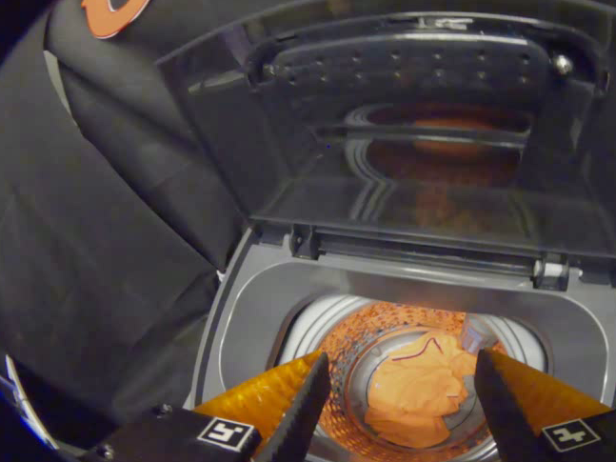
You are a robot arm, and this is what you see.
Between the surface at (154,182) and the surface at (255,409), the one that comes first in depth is the surface at (255,409).
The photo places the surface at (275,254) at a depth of 31.2 cm.
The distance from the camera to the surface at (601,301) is 15.1 cm.
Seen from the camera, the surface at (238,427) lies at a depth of 7.6 cm.
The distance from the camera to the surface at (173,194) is 86.8 cm.
